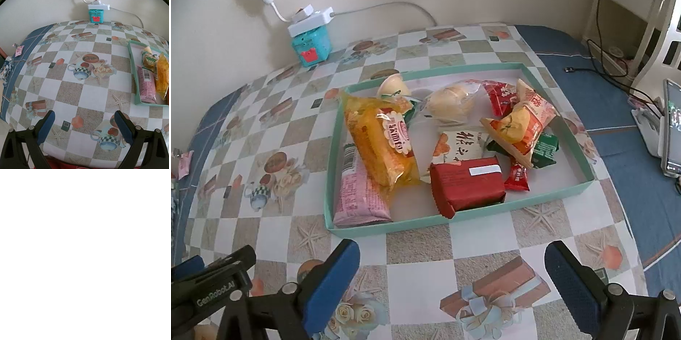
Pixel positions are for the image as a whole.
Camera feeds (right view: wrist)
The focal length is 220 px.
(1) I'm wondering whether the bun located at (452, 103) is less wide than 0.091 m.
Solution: yes
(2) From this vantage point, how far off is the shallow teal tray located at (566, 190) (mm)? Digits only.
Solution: 217
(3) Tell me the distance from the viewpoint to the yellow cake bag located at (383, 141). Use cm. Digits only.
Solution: 19.0
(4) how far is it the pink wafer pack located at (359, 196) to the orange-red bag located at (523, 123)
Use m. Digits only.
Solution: 0.174
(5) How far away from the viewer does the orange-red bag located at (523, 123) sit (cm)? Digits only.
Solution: 20.6
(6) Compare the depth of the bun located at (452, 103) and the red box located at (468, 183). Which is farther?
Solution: bun
